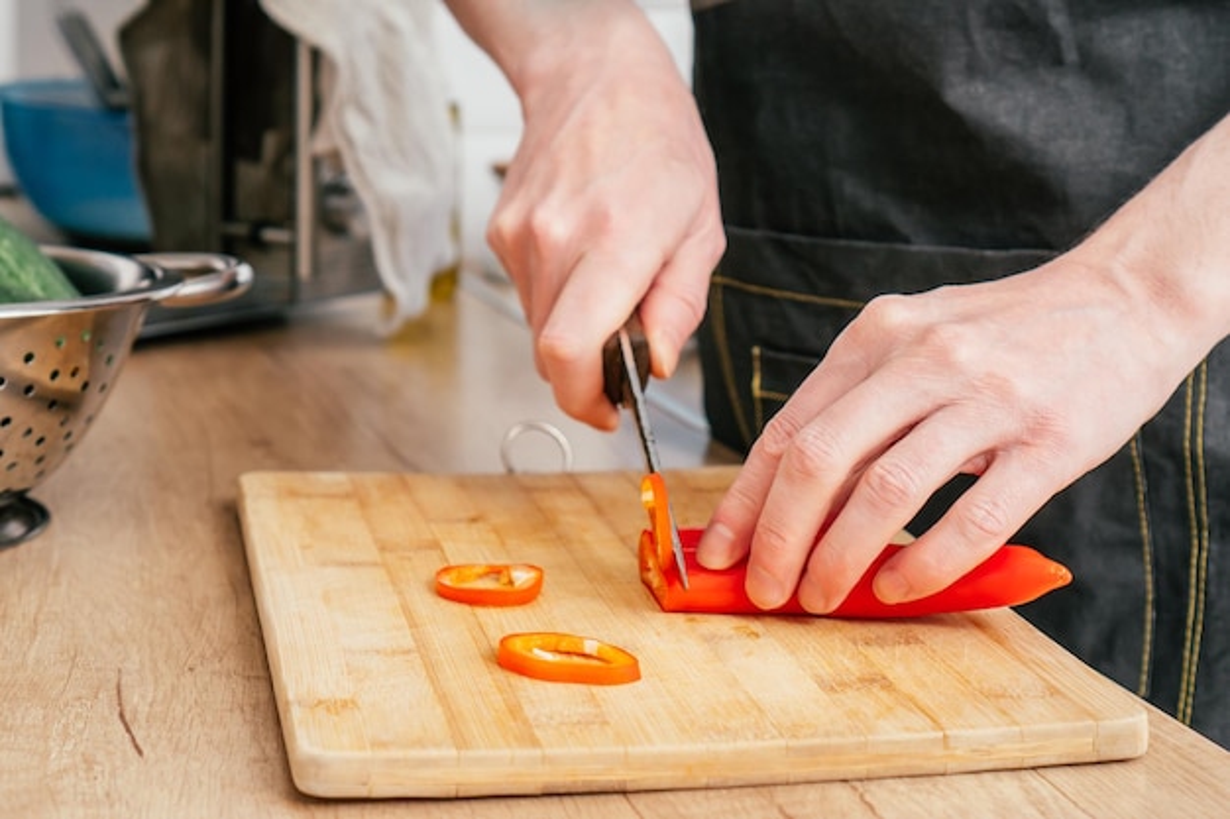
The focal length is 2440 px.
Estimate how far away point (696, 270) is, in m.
0.906
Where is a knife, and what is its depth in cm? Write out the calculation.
Location: (633, 397)
Edges: (619, 328), (684, 588)
Span in the image = √((684 - 619)² + (588 - 328)²) = 268 px
Physical span ≈ 9.5 cm
Distance from the camera = focal length · physical span / span in the image = 2440 · 9.5 / 268 = 86.5 cm
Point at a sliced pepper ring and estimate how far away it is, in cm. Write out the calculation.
Location: (566, 658)
Edges: (498, 651), (639, 668)
Span in the image = √((639 - 498)² + (668 - 651)²) = 142 px
Physical span ≈ 4.2 cm
Distance from the camera = focal length · physical span / span in the image = 2440 · 4.2 / 142 = 72.2 cm
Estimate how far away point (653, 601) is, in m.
0.790
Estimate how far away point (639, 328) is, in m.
0.882
